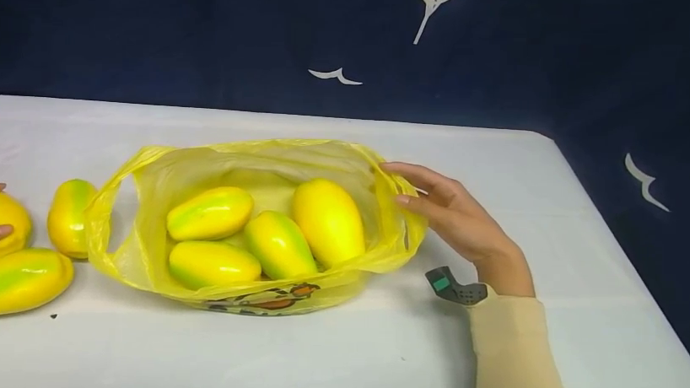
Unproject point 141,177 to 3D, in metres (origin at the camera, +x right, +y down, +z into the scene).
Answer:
(-0.210, -0.018, 0.390)

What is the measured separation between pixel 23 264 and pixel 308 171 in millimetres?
366

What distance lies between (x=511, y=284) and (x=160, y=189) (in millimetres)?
391

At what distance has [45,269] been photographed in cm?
38.1

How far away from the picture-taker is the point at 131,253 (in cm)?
36.9

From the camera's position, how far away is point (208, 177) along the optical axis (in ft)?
1.764

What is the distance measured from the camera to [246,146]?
44.0 centimetres

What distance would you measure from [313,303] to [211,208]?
171 millimetres

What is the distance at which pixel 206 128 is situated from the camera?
630mm

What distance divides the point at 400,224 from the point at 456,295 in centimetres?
9.4

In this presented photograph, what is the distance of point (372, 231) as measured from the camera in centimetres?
53.1

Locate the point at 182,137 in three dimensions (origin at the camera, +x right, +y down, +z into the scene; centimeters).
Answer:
(-26.0, -9.9, 60.9)

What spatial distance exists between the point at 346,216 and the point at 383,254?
7.4cm

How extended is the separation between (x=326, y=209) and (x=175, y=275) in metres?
0.195

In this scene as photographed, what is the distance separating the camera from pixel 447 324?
0.528 m

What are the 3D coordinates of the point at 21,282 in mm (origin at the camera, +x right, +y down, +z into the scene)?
(-331, 103, 373)

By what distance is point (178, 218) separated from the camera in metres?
0.457

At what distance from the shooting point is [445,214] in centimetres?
44.4
